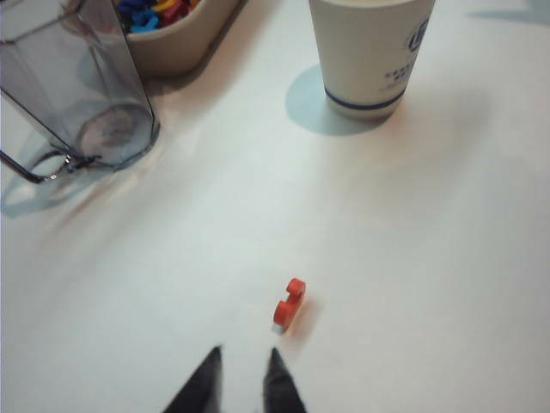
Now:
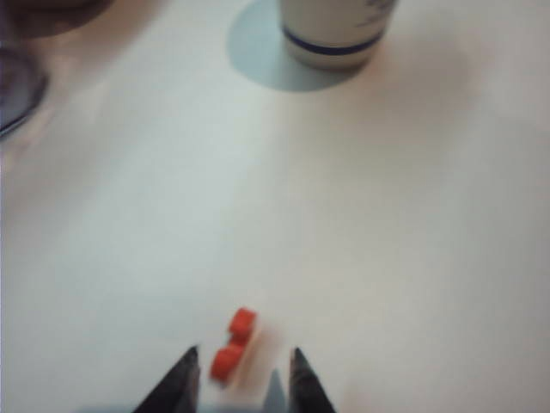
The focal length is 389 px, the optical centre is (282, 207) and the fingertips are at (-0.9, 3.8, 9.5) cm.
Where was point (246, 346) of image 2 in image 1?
[299, 304]
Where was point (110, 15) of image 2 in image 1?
[201, 81]
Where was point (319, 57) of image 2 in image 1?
[352, 111]
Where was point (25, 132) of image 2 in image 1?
[145, 161]
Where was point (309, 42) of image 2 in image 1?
[344, 101]
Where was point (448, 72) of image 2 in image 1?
[456, 122]
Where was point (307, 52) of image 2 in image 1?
[343, 108]
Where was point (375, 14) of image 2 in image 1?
[393, 82]
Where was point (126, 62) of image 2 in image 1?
[214, 114]
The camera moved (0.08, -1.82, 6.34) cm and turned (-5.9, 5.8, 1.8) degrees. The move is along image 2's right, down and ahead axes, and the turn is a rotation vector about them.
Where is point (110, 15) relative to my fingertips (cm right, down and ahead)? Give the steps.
Match in image 1: (201, 81)
Lens distortion: small
With the camera's turn undone = (201, 81) rotated by (5.9, -5.8, -1.8) degrees = (150, 34)
Shift in x = 150 − 110 = 40 px
Pixels from centre = 150 − 282 = -132 px
Depth = (focal length × move right − pixels from centre × move ahead) ÷ shift = (389 × 0.08 − (-132) × 6.34) ÷ 40 = (31.12 − (-836.88)) ÷ 40 = 868 ÷ 40 = 21.7 cm
Right of the camera = (x − centre x) × depth ÷ focal length = (110 − 282) × 21.7 ÷ 389 = -9.6 cm
Down from the camera = (y − centre y) × depth ÷ focal length = (15 − 207) × 21.7 ÷ 389 = -10.7 cm
From the fingertips = (right, down, depth) − fingertips = (-9.6, -10.7, 21.7) − (-0.9, 3.8, 9.5) = (-8.7, -14.5, 12.2) cm
Would closing now pinch that exact spot? no
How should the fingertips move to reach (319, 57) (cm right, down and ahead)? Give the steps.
Match in image 1: (352, 111)
Lens distortion: small
With the camera's turn undone = (352, 111) rotated by (5.9, -5.8, -1.8) degrees = (310, 67)
Shift in y = 67 − 57 = 10 px
Pixels from centre = 67 − 207 = -140 px
Depth = (focal length × move down − pixels from centre × move ahead) ÷ shift = (389 × (-1.82) − (-140) × 6.34) ÷ 10 = (-707.98 − (-887.6)) ÷ 10 = 179.62 ÷ 10 = 18.0 cm
Right of the camera = (x − centre x) × depth ÷ focal length = (319 − 282) × 18.0 ÷ 389 = 1.7 cm
Down from the camera = (y − centre y) × depth ÷ focal length = (57 − 207) × 18.0 ÷ 389 = -6.9 cm
From the fingertips = (right, down, depth) − fingertips = (1.7, -6.9, 18.0) − (-0.9, 3.8, 9.5) = (2.6, -10.7, 8.5) cm
Would closing now pinch that exact spot? no
